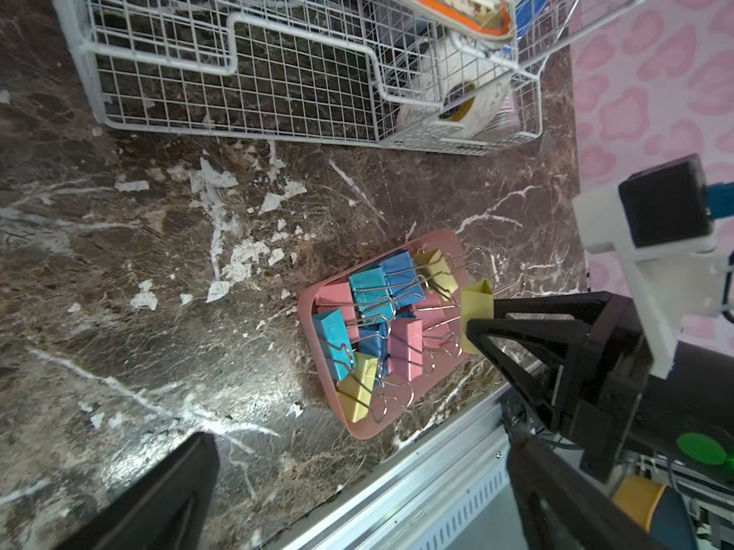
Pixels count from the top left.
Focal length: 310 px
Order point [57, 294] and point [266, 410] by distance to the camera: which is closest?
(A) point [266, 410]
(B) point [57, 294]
(B)
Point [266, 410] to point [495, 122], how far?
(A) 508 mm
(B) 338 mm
(B)
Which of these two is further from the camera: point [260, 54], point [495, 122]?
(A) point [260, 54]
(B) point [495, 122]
(B)
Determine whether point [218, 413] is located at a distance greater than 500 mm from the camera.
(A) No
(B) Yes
(A)
